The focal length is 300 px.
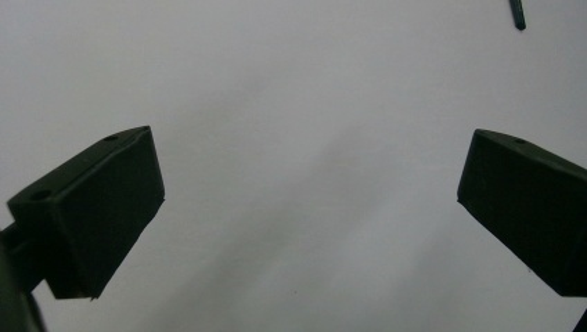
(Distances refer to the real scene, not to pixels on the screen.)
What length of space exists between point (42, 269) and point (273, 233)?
106mm

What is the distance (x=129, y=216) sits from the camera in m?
0.074

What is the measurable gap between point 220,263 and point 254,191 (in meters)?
0.040

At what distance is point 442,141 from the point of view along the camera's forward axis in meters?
0.183

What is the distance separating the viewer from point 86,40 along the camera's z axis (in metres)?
0.199

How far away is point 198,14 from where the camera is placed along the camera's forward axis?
21.4cm

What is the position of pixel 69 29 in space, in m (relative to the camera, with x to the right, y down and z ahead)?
(-0.151, -0.092, 0.202)

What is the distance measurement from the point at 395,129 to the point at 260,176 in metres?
0.088

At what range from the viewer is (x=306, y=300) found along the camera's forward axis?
0.467 ft

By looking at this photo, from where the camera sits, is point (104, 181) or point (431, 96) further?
point (431, 96)

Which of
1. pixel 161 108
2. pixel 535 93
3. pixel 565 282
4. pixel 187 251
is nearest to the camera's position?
pixel 565 282

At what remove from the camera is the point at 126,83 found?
0.187 metres

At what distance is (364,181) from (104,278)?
5.26 inches

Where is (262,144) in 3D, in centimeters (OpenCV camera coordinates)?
(-1.7, -1.2, 17.5)

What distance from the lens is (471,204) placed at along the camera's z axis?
8.5cm

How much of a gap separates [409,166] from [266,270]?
0.326 feet

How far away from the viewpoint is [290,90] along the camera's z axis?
192mm

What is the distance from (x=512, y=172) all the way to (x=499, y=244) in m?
0.113

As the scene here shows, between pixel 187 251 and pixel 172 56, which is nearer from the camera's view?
pixel 187 251

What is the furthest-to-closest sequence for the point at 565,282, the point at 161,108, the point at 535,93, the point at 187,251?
the point at 535,93, the point at 161,108, the point at 187,251, the point at 565,282

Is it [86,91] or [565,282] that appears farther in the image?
[86,91]

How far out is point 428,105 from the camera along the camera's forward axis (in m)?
0.193

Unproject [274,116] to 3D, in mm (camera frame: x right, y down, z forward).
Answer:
(-11, -30, 183)
